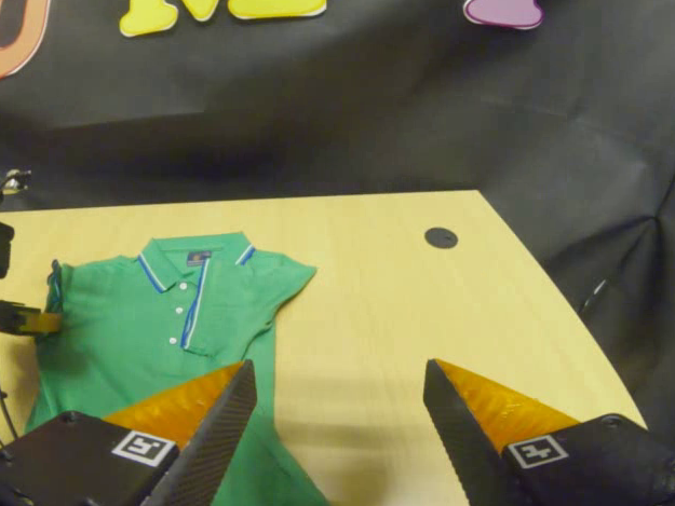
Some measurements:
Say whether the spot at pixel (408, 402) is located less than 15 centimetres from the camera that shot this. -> No.
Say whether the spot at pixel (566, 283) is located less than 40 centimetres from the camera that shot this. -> No.
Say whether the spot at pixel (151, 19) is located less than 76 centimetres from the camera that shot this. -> Yes.
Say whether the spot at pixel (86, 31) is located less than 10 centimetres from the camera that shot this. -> No.
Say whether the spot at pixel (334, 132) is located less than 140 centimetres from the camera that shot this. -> Yes.
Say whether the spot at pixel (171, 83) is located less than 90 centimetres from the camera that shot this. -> Yes.
